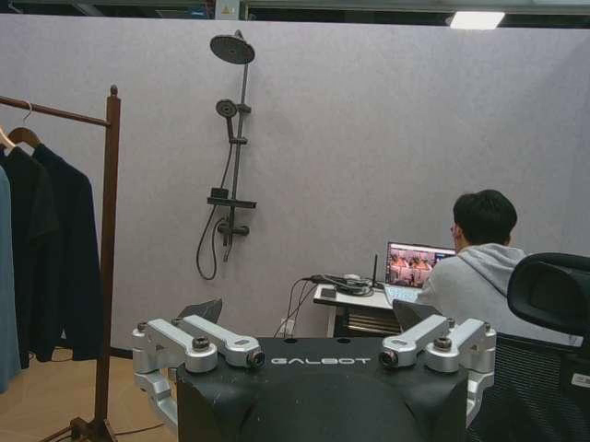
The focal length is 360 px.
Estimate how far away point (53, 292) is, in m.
1.126
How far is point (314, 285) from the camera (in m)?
2.133
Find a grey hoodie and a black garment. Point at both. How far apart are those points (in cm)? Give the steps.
Grey hoodie: at (466, 287), depth ~ 103.1 cm
Black garment: at (33, 216), depth ~ 102.1 cm
Difference across the image ~ 125.4 cm
Depth difference = 103.1 - 102.1 = 1.0 cm
Straight-line distance = sqrt(difference across the image**2 + depth difference**2) = sqrt(125.4**2 + 1.0**2) = 125.4 cm
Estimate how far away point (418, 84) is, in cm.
198.7
